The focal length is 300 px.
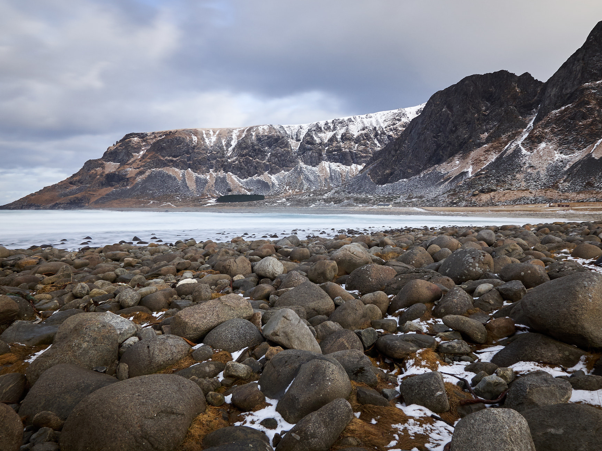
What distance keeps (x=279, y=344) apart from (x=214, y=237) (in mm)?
17579

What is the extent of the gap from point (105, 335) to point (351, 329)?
352 cm

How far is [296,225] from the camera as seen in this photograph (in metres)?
30.6

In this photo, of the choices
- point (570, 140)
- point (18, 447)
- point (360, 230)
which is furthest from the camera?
point (570, 140)

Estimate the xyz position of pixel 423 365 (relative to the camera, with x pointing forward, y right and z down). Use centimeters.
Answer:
(368, 148, 170)

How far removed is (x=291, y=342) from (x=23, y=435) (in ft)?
8.85

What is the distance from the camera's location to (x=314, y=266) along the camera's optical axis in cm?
734

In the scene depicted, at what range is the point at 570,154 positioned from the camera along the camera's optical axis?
68.3 meters

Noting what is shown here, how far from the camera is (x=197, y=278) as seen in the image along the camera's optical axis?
24.8 ft

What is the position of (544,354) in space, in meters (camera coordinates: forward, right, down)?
(3.43, 2.74, 1.45)

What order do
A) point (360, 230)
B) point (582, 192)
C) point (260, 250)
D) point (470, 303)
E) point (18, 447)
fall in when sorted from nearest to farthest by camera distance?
point (18, 447) → point (470, 303) → point (260, 250) → point (360, 230) → point (582, 192)

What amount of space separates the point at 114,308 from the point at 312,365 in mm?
4359

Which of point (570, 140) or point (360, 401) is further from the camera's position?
point (570, 140)

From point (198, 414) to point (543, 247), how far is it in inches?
423

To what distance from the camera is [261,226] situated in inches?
1192

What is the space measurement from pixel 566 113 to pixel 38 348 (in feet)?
348

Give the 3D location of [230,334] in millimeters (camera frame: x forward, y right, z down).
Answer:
(4209, -1003, 1537)

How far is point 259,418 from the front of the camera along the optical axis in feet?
9.43

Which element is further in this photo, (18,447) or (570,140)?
(570,140)

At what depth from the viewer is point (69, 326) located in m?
4.00

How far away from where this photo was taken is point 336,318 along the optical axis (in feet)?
16.2

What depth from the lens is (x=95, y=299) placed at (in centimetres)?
606

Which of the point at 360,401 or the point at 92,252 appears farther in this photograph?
the point at 92,252
